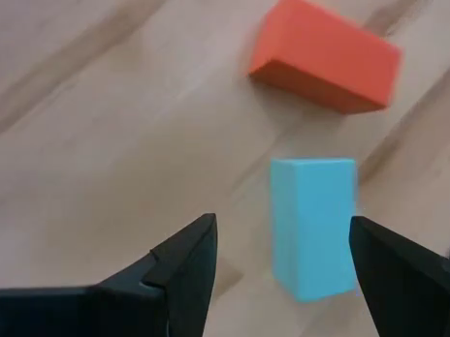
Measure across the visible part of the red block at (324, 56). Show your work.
Actual size ~ 6.6 cm
Endpoints: (259, 32), (393, 83)
Apparent size = sqrt((393 - 259)**2 + (83 - 32)**2) = 143 px
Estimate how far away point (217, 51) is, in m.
0.144
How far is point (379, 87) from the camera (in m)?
0.141
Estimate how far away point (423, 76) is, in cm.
18.8
